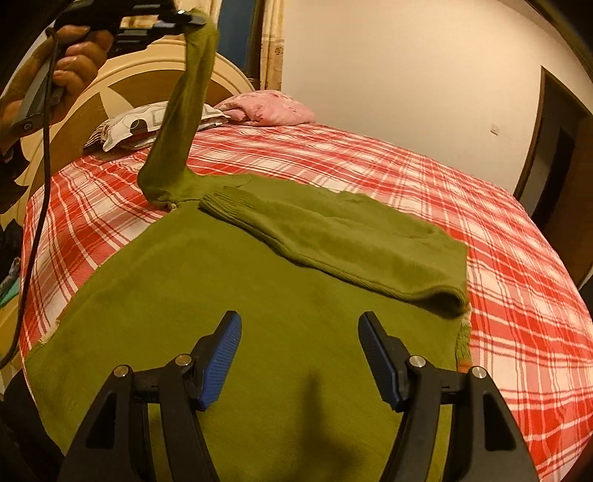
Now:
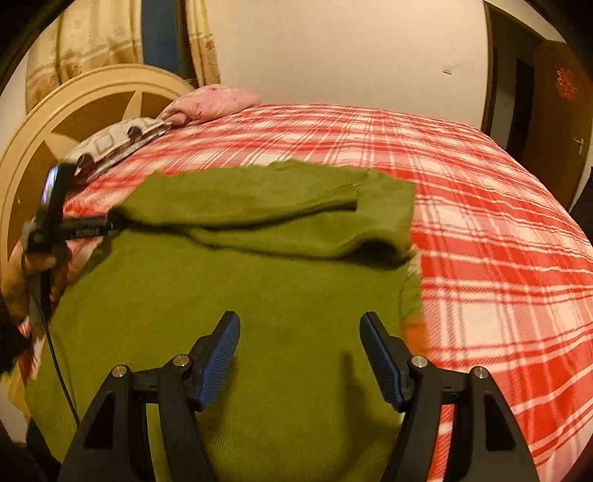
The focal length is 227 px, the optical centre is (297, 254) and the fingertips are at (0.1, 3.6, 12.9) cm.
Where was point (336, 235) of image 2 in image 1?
[413, 281]
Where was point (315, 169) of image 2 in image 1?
[386, 210]
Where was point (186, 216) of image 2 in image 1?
[268, 226]
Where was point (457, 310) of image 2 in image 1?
[490, 359]
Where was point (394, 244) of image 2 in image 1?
[461, 300]
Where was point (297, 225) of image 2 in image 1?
[379, 263]
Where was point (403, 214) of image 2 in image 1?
[462, 274]
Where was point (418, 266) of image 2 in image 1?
[469, 320]
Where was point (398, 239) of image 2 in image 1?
[464, 297]
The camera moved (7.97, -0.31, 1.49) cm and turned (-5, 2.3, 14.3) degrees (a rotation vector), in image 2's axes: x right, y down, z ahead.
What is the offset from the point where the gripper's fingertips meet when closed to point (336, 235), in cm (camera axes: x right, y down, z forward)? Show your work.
Match in image 1: (413, 281)
Lens distortion: too large to triangulate
Depth ~ 21.2 cm
Right of the camera = (x - centre x) * depth / focal length = (336 - 297) * 21.2 / 227 = 3.6 cm
Down from the camera = (y - centre y) * depth / focal length = (235 - 254) * 21.2 / 227 = -1.8 cm
Offset = (right, down, depth) - fingertips = (3.6, -1.8, 21.2) - (0.1, 3.6, 12.9) = (3.5, -5.4, 8.3) cm
Is that point where the fingertips would close? no
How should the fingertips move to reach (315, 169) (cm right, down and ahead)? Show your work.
Match in image 1: (386, 210)
Lens distortion: too large to triangulate
Depth ~ 33.4 cm
Right of the camera ~ 2.9 cm
Down from the camera ~ -13.3 cm
Offset = (right, down, depth) - fingertips = (2.9, -13.3, 33.4) - (0.1, 3.6, 12.9) = (2.8, -16.9, 20.5) cm
Is that point where the fingertips would close? no
